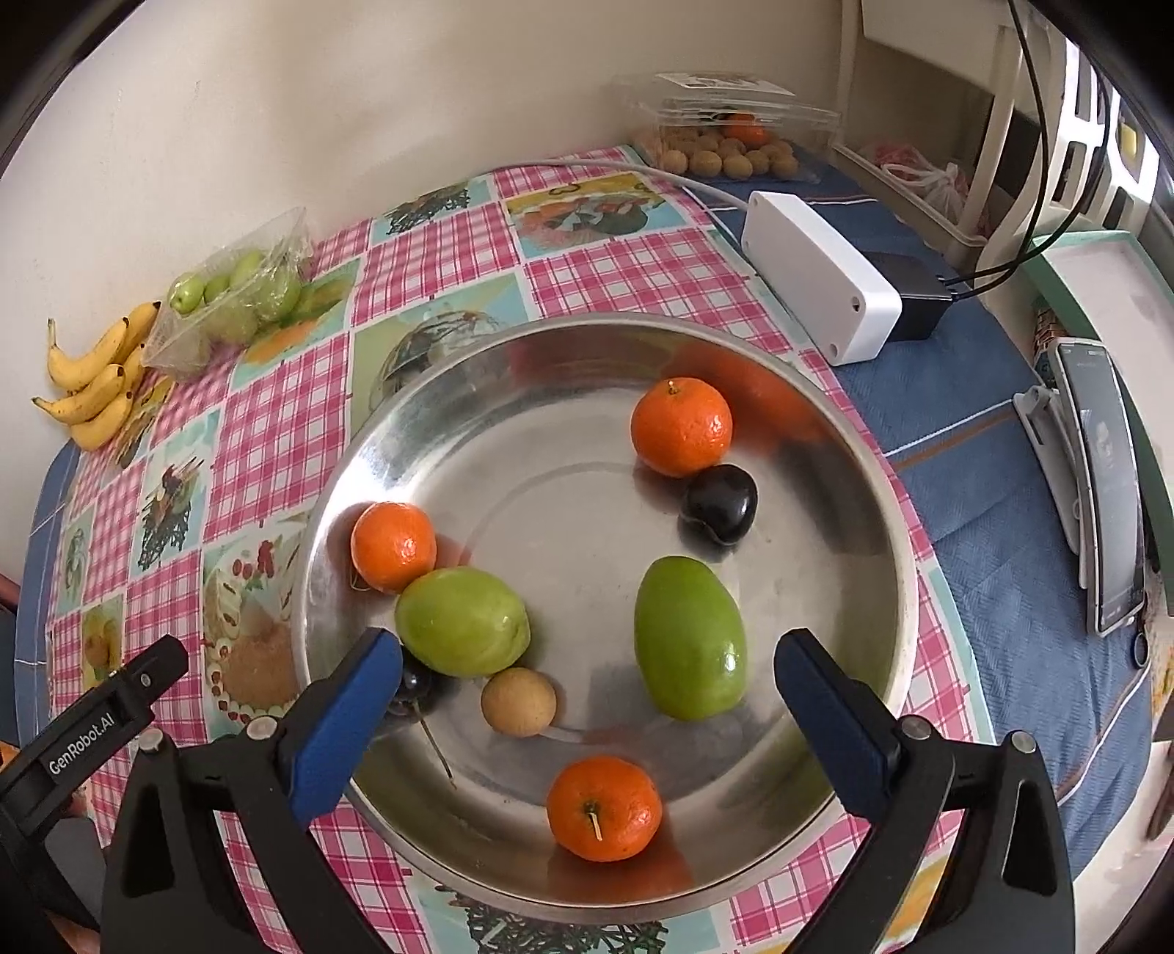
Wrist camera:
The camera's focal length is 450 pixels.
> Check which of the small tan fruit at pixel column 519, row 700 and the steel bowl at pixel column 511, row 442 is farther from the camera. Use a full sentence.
Out of the small tan fruit at pixel column 519, row 700 and the steel bowl at pixel column 511, row 442, the one further from the camera is the steel bowl.
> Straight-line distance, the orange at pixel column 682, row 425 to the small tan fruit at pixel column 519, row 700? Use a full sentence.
The actual distance between the orange at pixel column 682, row 425 and the small tan fruit at pixel column 519, row 700 is close to 0.114 m.
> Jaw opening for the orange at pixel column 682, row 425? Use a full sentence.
To grasp the orange at pixel column 682, row 425, the gripper must open about 0.041 m.
